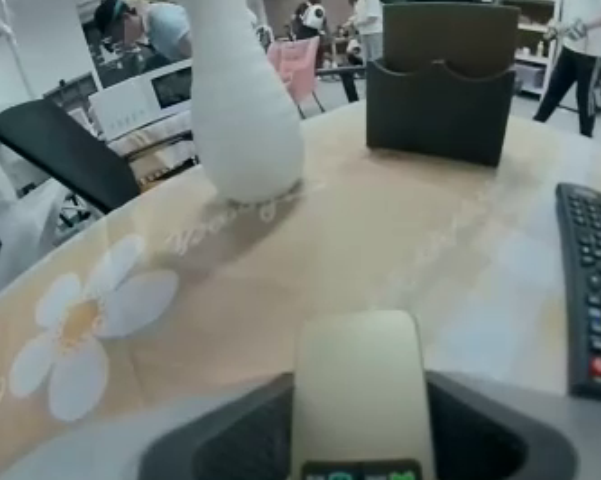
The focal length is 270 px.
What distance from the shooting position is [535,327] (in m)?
0.12

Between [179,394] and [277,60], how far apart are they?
3510mm

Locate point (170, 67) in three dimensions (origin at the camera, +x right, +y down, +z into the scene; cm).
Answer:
(-68.7, -86.4, 123.6)

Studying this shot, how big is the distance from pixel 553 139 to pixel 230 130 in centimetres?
41.6

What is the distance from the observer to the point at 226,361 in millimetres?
151

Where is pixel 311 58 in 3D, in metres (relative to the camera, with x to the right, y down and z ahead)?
(0.057, -1.933, 2.617)

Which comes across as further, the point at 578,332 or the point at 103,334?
the point at 103,334

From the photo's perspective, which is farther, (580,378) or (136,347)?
(136,347)

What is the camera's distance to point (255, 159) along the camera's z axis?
228mm

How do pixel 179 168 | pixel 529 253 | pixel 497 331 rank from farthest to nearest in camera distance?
pixel 179 168
pixel 529 253
pixel 497 331

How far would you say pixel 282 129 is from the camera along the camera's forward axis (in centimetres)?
22.5

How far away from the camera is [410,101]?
0.26 meters

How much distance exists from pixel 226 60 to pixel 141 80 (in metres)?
1.42

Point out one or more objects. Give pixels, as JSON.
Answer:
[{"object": "cream remote control", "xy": [369, 450]}]

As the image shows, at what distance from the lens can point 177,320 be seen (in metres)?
0.18

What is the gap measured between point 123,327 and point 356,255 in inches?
7.07

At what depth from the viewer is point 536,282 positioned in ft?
0.44

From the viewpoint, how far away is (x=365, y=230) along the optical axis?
208mm
